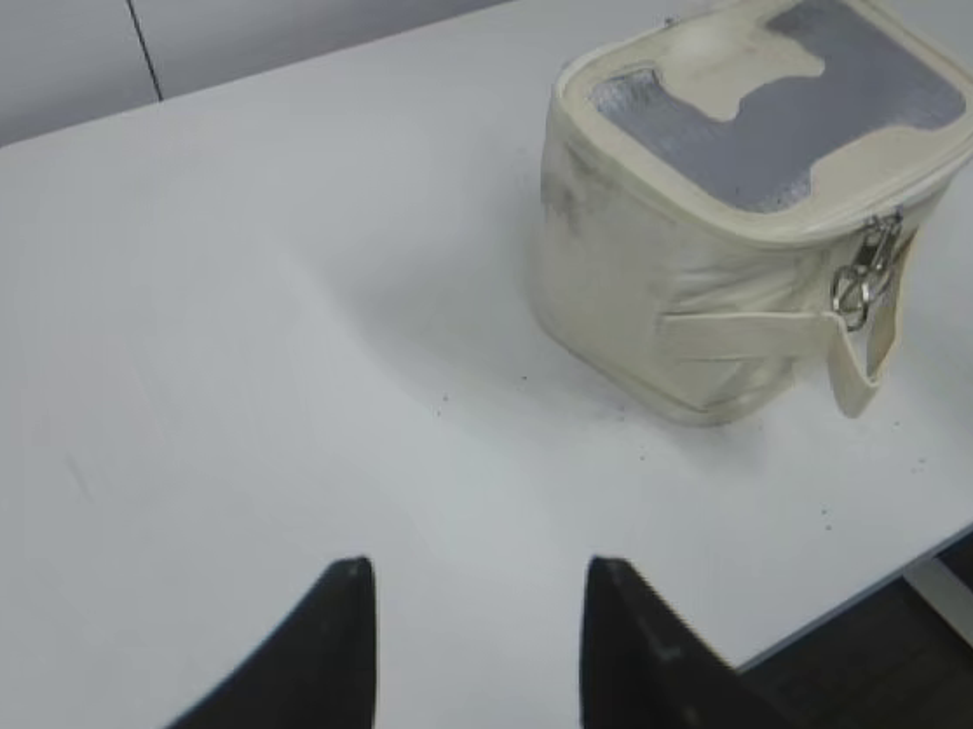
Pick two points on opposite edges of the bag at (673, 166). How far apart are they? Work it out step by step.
Real span ≈ 17.8 cm
Opposite edges: (547, 112), (904, 266)
Span in pixels = √((904 - 547)² + (266 - 112)²) = 389 px
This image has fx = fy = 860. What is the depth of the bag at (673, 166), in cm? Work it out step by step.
Distance = focal length · real span / span in pixels = 860 · 17.8 / 389 = 39.4 cm
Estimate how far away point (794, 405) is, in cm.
45.1
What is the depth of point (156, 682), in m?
0.362
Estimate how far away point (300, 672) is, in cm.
8.6
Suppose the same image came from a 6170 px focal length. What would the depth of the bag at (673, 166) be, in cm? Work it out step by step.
Distance = focal length · real span / span in pixels = 6170 · 17.8 / 389 = 282.3 cm
